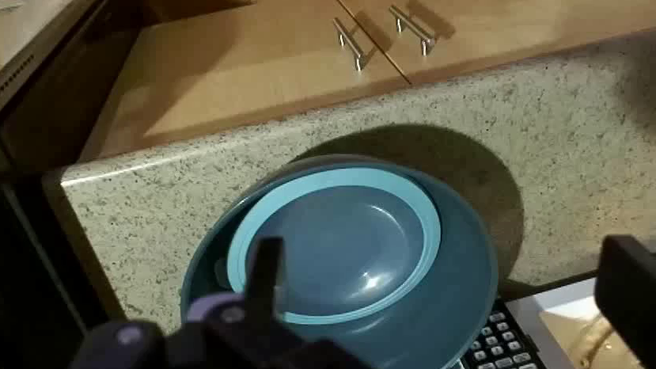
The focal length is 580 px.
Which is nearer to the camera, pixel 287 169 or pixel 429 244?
pixel 287 169

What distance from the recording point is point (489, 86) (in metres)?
0.595

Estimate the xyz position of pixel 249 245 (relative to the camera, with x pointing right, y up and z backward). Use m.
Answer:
(-0.078, -0.061, -0.577)

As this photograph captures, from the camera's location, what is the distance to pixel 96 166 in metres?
0.581

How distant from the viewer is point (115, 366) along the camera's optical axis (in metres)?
0.097

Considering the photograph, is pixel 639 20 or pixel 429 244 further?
pixel 639 20

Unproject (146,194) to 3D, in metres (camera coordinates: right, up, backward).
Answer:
(-0.183, -0.010, -0.589)

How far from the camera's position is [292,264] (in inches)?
24.93

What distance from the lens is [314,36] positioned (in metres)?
0.971

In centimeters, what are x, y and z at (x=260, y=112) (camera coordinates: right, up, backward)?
(-8.2, 8.8, -71.1)

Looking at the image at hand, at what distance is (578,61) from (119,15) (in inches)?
33.82

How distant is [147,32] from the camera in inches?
49.95

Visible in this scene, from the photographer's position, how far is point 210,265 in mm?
550

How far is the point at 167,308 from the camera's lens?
655 millimetres

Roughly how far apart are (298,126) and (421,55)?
279 millimetres

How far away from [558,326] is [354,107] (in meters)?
0.402

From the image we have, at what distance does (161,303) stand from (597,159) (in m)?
0.521

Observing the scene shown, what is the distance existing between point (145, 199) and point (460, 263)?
325 millimetres

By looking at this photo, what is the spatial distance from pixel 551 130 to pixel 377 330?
0.969 ft

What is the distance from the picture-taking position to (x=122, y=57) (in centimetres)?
106.4

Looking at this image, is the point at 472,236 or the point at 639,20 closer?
the point at 472,236

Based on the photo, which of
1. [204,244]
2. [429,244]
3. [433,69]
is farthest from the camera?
[433,69]

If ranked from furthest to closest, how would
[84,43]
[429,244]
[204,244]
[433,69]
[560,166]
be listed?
[84,43] → [433,69] → [560,166] → [429,244] → [204,244]
